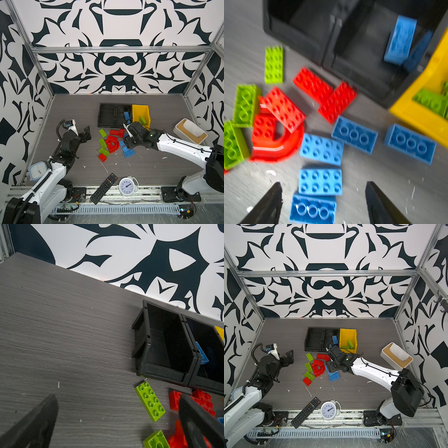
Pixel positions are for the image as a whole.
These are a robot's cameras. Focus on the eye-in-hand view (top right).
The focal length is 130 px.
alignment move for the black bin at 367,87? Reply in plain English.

Along its own axes, the gripper should go toward the black bin at 367,87 by 2.5 inches to the right and 1.4 inches up.

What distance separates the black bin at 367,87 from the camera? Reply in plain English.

In this image, the depth of the black bin at 367,87 is roughly 7.4 inches.

